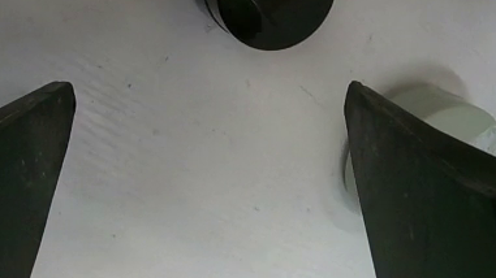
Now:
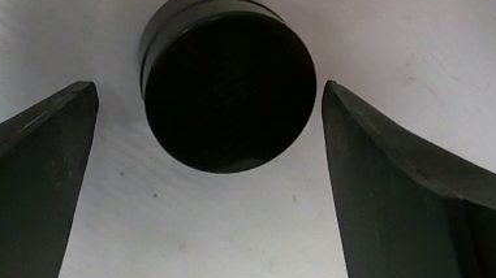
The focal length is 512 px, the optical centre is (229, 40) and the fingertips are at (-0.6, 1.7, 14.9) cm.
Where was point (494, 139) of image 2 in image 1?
[405, 23]
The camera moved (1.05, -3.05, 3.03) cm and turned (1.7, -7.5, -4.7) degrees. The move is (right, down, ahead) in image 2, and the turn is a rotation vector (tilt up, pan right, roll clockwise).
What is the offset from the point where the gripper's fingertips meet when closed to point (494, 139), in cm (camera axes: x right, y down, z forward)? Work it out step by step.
Same point in image 1: (405, 23)
Lens distortion: small
Corrected for the turn = (405, 23) rotated by (-1.7, 7.5, 4.7) degrees = (484, 56)
Disparity in y = 56 - 139 = -83 px
Pixels from centre = 56 - 40 = 16 px
Depth = (focal length * move down - pixels from centre * move ahead) / disparity = (512 * (-3.05) - 16 * 3.03) / (-83) = (-1561.6 - 48.48) / (-83) = -1610.08 / (-83) = 19.4 cm
Right of the camera = (x - centre x) * depth / focal length = (494 - 229) * 19.4 / 512 = 10.0 cm
Down from the camera = (y - centre y) * depth / focal length = (139 - 40) * 19.4 / 512 = 3.8 cm
From the fingertips = (right, down, depth) - fingertips = (10.0, 3.8, 19.4) - (-0.6, 1.7, 14.9) = (10.6, 2.1, 4.5) cm
Between the fingers? no
